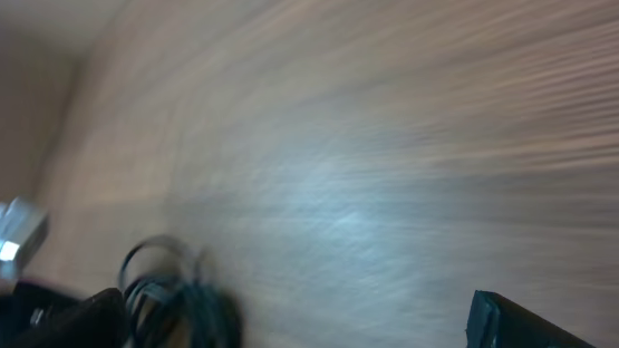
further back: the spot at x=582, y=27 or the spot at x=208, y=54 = the spot at x=208, y=54
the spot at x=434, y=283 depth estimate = 14.1 centimeters
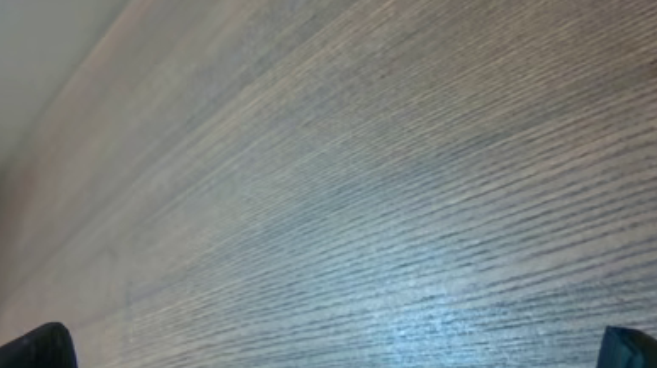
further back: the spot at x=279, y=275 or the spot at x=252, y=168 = the spot at x=252, y=168
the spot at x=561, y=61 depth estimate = 17.0 centimeters
